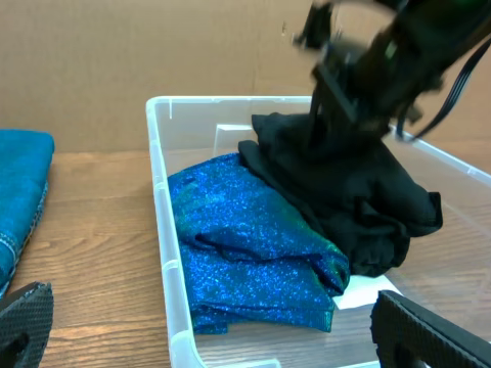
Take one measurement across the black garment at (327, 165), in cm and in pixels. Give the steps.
Actual size ≈ 19.9 cm
Endpoints: (276, 113), (409, 247)
Size in the image = sqrt((409 - 276)^2 + (247 - 113)^2) = 189 px
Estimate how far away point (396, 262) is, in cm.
32.2
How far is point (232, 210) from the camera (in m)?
0.313
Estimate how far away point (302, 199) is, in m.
0.345
